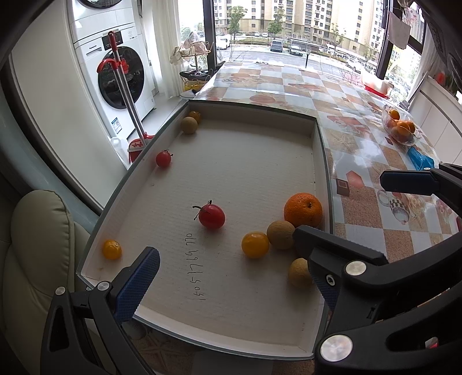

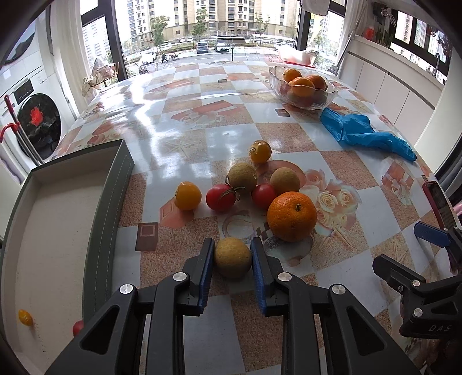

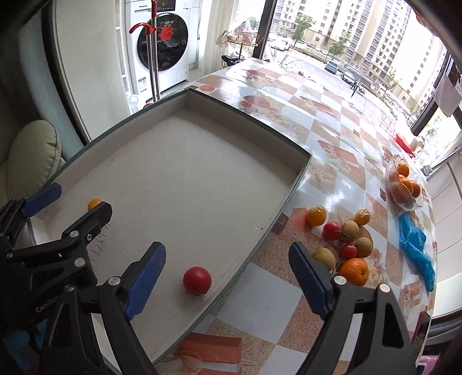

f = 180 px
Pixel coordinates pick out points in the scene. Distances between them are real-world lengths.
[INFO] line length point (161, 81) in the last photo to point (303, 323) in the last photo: 1.545 m
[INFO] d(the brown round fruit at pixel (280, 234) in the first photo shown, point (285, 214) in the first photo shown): 0.023 m
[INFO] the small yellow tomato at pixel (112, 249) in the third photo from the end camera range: 0.139 m
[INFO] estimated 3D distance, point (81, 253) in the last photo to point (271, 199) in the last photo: 0.183 m
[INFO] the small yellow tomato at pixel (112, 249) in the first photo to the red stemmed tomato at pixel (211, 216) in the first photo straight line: 0.106 m
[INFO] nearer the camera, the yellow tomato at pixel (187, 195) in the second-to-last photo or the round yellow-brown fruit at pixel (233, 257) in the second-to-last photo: the round yellow-brown fruit
